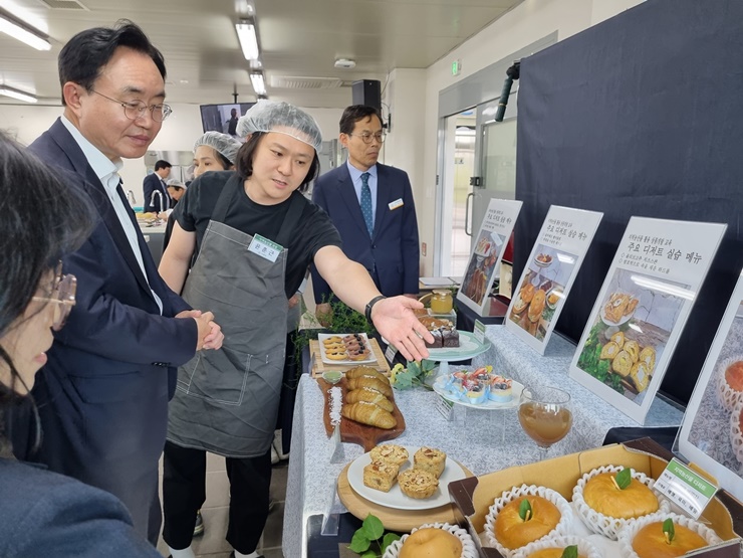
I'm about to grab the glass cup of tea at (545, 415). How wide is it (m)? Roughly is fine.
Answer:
0.1 meters
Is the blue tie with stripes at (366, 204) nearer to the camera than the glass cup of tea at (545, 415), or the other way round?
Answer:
The glass cup of tea
